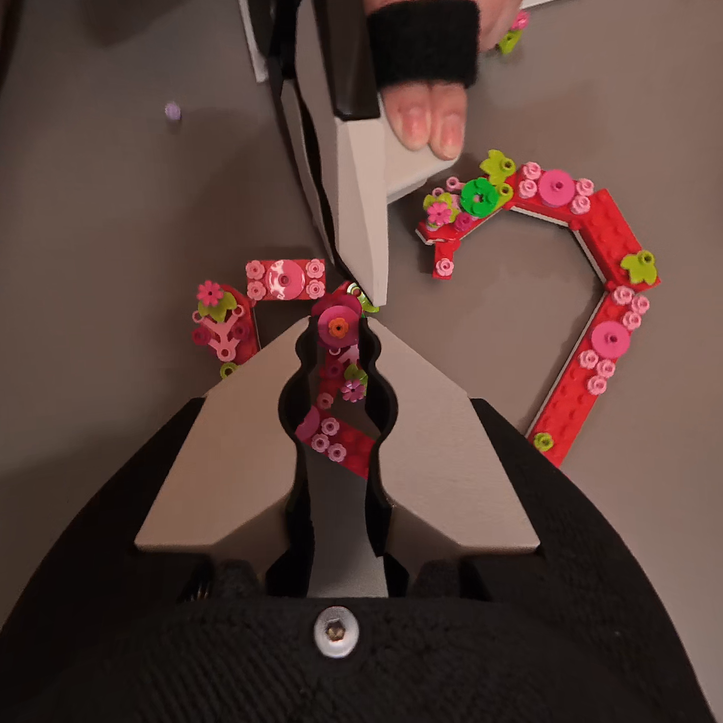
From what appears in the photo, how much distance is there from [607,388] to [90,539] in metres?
0.196

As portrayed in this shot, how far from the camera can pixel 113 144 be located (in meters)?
0.197

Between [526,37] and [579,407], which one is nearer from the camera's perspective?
[579,407]

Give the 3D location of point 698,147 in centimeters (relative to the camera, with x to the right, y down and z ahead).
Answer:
(15.7, -10.0, 19.4)

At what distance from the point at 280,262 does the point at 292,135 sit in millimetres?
65

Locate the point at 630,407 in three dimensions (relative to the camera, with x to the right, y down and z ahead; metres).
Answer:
(0.118, 0.020, 0.182)

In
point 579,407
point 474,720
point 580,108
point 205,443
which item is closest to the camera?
point 474,720

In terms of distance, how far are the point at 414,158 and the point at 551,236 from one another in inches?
3.28

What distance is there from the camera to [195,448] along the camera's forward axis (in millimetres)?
81

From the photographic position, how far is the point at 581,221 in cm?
17.7

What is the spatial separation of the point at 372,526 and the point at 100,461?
16.1 cm

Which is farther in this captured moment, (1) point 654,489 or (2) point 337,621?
(1) point 654,489

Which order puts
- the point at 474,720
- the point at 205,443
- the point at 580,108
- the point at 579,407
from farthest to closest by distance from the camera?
the point at 580,108, the point at 579,407, the point at 205,443, the point at 474,720

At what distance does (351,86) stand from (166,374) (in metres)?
0.144

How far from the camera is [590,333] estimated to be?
0.579 ft

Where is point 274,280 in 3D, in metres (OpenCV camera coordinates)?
(-0.036, -0.033, 0.158)

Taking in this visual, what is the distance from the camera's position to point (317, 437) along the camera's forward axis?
167 millimetres

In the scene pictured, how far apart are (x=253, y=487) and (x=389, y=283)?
135 mm

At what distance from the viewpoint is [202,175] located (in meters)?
0.195

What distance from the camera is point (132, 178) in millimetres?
195

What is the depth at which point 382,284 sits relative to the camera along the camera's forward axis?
0.504 ft

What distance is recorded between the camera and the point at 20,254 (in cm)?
19.1

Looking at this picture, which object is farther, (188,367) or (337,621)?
(188,367)
